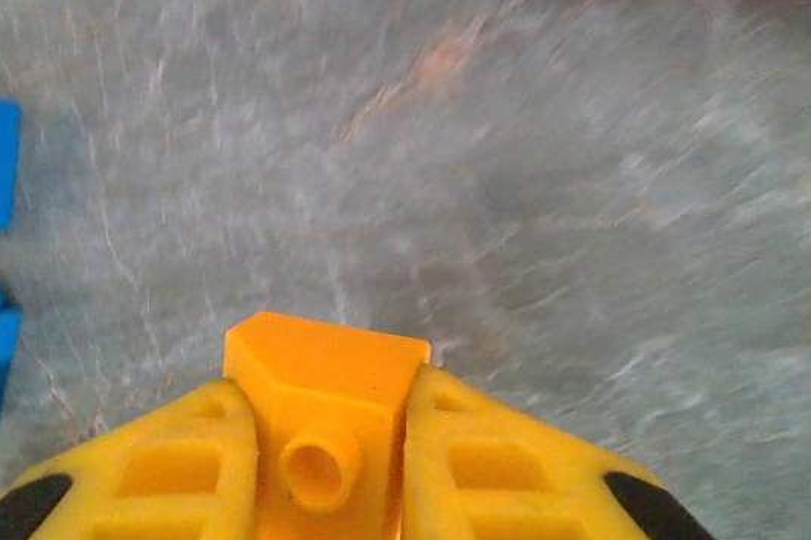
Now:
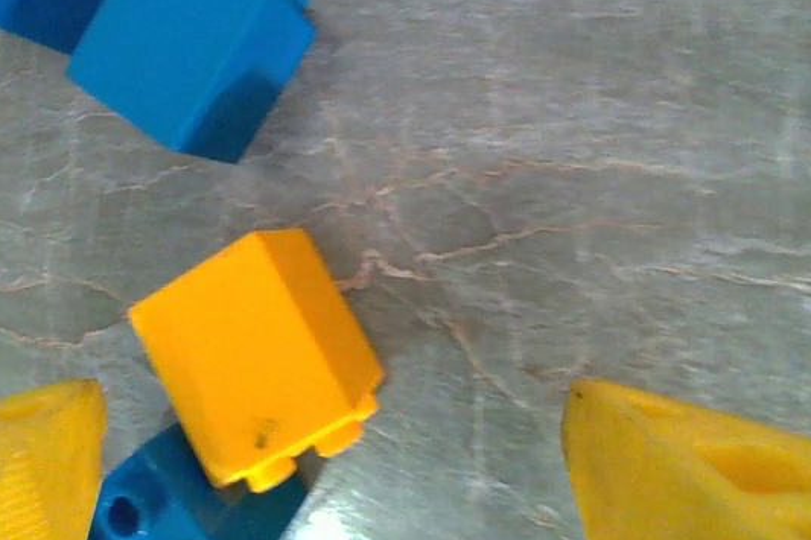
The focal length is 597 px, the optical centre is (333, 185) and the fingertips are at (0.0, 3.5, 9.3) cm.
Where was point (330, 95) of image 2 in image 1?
[44, 356]
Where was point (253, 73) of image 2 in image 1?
out of view
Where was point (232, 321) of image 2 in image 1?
out of view
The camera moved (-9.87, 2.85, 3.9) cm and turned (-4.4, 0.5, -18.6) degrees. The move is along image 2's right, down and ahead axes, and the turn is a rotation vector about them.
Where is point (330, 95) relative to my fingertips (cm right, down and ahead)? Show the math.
Match in image 1: (44, 356)
Lens distortion: small
With the camera's turn undone = (44, 356) rotated by (4.4, -0.5, 18.6) degrees = (9, 209)
Shift in x = 9 - 330 = -321 px
Pixels from centre = 9 - 333 = -324 px
Depth = (focal length * move right - pixels from centre * move ahead) / shift = (597 * (-9.87) - (-324) * 3.9) / (-321) = (-5892.39 - (-1263.6)) / (-321) = -4628.79 / (-321) = 14.4 cm
Right of the camera = (x - centre x) * depth / focal length = (330 - 333) * 14.4 / 597 = -0.1 cm
Down from the camera = (y - centre y) * depth / focal length = (95 - 185) * 14.4 / 597 = -2.2 cm
Offset = (right, down, depth) - fingertips = (-0.1, -2.2, 14.4) - (0.0, 3.5, 9.3) = (-0.1, -5.7, 5.1) cm
If I closed now, would that point be between the fingertips? no
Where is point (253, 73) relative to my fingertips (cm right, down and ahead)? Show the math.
Match in image 1: out of view, so can't triangulate
Depth ~ 12.7 cm
Right of the camera = (x - centre x) * depth / focal length = (253 - 333) * 12.7 / 597 = -1.7 cm
Down from the camera = (y - centre y) * depth / focal length = (73 - 185) * 12.7 / 597 = -2.4 cm
Offset = (right, down, depth) - fingertips = (-1.7, -2.4, 12.7) - (0.0, 3.5, 9.3) = (-1.7, -5.9, 3.4) cm
If I closed now, would that point be between the fingertips? no
